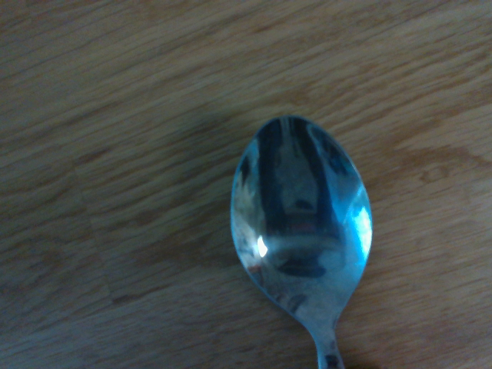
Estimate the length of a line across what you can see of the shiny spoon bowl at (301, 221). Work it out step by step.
Physical size ≈ 6.1 cm
Opposite edges: (301, 118), (301, 323)
Size in pixels = 323 - 118 = 205 px
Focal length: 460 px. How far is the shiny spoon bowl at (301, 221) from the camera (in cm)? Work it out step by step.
Distance from the camera = focal length × physical size / size in pixels = 460 × 6.1 / 205 = 13.7 cm
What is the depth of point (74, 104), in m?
0.159
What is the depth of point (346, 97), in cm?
15.8
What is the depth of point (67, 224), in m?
0.154
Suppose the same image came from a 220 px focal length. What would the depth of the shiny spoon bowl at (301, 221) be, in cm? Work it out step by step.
Distance from the camera = focal length × physical size / size in pixels = 220 × 6.1 / 205 = 6.5 cm
